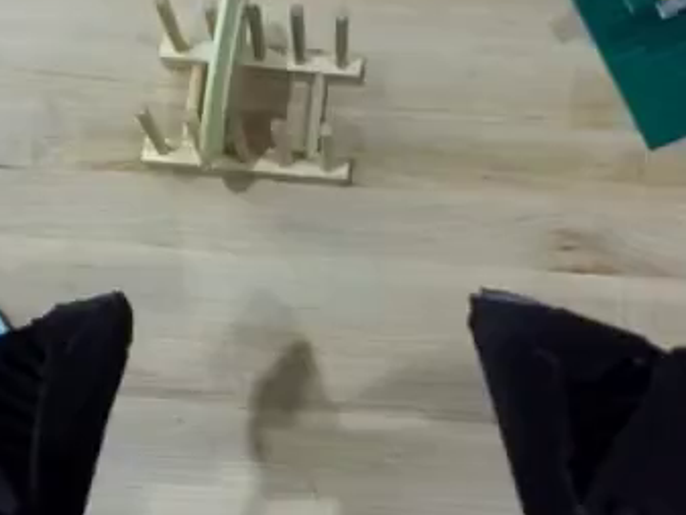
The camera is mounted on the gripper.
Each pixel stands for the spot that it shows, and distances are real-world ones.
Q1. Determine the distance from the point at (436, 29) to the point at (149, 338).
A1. About 26.4 centimeters.

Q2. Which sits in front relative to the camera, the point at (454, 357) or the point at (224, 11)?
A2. The point at (224, 11).

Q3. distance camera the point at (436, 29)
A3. About 48.0 centimeters.

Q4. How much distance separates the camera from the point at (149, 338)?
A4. About 43.6 centimeters.

